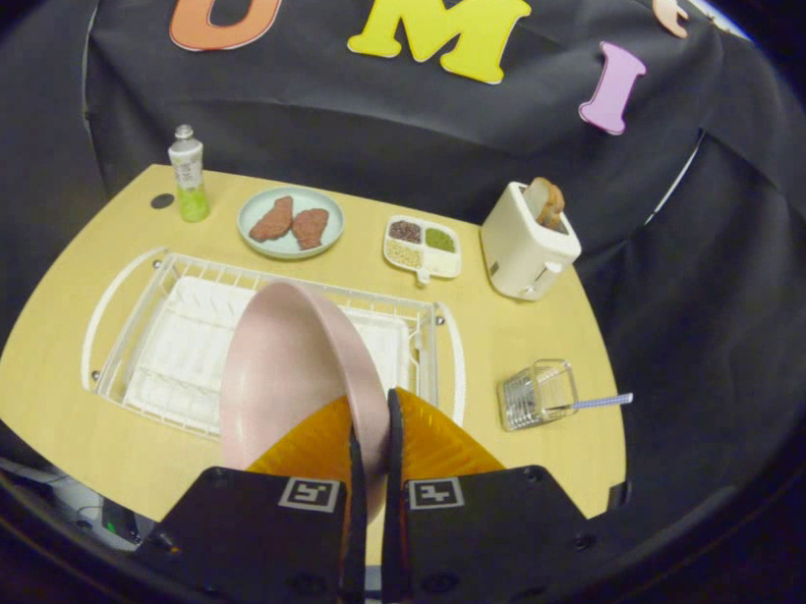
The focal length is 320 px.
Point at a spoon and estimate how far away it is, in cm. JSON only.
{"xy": [601, 402], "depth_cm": 29.6}
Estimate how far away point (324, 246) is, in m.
0.562
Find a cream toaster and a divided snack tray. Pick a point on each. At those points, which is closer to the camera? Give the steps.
Cream toaster: pixel (530, 242), depth ≈ 50.5 cm
Divided snack tray: pixel (424, 247), depth ≈ 63.9 cm
Compare the depths: 50.5 < 63.9
Closer to the camera: cream toaster
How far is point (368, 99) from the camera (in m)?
0.623
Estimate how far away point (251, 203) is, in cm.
61.9
